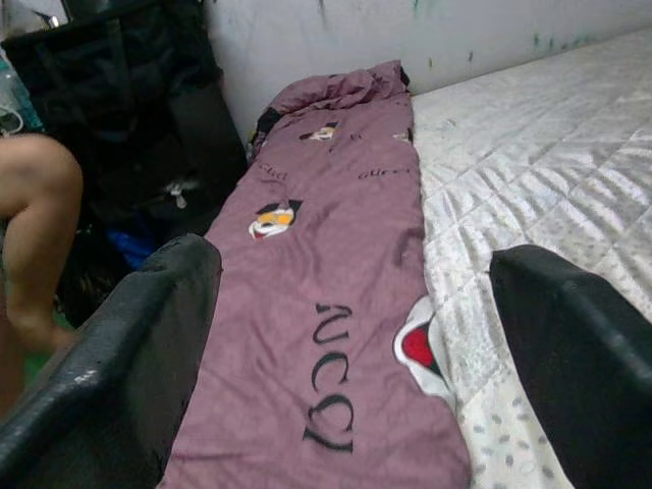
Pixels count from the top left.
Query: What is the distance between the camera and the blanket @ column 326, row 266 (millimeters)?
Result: ~547 millimeters
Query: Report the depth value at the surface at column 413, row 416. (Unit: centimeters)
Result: ~31.6 centimeters
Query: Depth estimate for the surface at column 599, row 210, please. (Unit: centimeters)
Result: ~50.8 centimeters
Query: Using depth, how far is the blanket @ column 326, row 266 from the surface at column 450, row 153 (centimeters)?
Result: ~41.1 centimeters
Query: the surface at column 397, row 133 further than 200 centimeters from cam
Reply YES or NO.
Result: NO
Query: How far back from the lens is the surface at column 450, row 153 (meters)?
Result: ~0.809 meters
